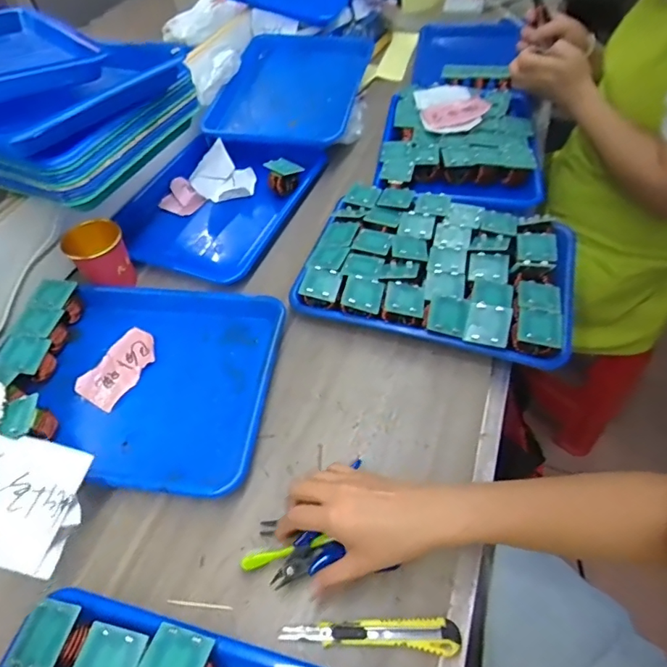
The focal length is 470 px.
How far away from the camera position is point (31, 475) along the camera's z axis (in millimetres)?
388

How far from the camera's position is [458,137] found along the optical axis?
81.2 cm

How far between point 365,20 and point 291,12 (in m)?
0.262

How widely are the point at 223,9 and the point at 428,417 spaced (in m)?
1.113

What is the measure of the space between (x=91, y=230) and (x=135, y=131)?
138 mm

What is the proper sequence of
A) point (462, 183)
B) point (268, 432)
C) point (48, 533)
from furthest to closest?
point (462, 183), point (268, 432), point (48, 533)

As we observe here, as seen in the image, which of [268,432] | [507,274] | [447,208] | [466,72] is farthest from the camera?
[466,72]

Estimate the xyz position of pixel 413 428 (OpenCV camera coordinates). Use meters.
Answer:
(0.086, 0.101, 0.502)

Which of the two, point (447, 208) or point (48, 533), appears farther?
point (447, 208)

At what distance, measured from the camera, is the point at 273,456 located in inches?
19.04

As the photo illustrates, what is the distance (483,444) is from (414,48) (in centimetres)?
110.8

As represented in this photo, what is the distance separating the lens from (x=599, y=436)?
1282 mm

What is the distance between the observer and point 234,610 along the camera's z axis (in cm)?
39.8

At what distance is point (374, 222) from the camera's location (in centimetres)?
65.2

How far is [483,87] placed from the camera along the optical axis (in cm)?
102.8

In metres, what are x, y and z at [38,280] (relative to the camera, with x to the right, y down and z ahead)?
(-0.377, -0.068, 0.599)

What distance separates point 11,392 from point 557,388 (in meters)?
1.108

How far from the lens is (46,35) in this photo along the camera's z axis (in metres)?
0.710

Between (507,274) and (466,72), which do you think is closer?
(507,274)

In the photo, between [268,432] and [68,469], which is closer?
[68,469]

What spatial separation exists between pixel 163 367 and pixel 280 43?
833 millimetres

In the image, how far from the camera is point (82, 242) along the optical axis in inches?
23.47

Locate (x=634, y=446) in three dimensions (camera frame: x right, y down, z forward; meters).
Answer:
(0.875, 0.331, 1.366)
